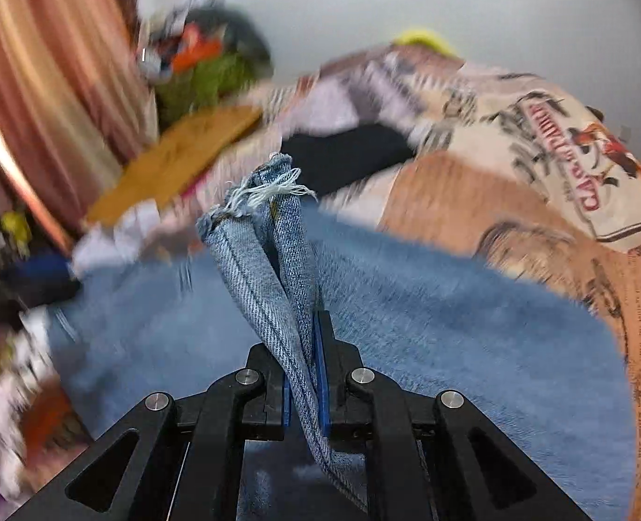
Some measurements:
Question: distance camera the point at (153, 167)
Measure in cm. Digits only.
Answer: 65

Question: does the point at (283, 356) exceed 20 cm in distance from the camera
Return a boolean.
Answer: False

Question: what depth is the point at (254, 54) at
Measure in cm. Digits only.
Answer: 133

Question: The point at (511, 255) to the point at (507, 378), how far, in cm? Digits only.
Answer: 13

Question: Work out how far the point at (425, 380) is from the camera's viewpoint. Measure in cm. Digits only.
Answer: 12

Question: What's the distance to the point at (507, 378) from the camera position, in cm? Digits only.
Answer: 12

